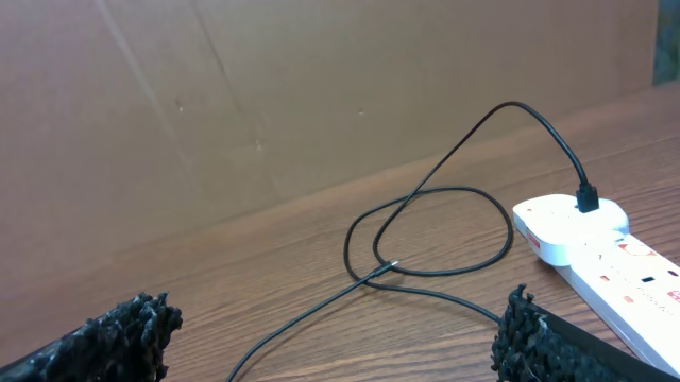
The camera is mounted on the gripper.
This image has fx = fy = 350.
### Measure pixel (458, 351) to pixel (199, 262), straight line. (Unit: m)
0.427 m

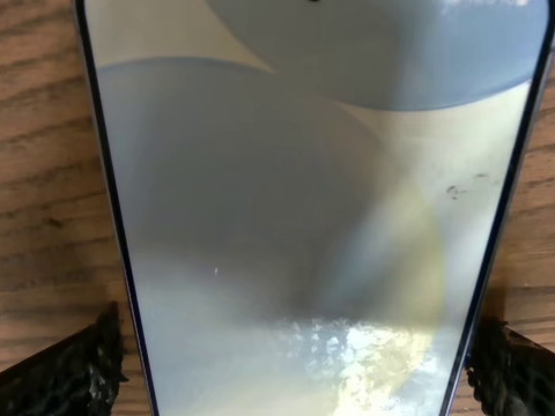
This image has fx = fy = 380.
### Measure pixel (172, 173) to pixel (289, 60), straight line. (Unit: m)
0.031 m

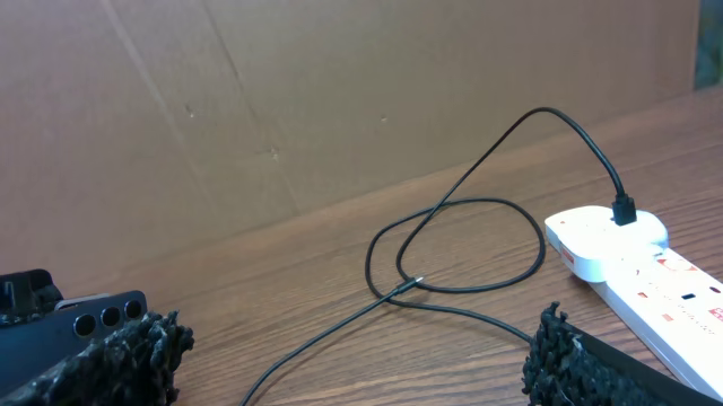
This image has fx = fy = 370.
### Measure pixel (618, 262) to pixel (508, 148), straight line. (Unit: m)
0.360 m

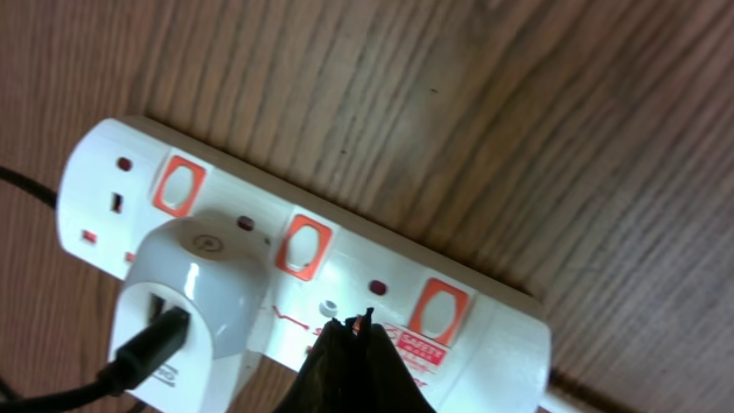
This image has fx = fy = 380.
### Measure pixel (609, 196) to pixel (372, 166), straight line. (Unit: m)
0.087 m

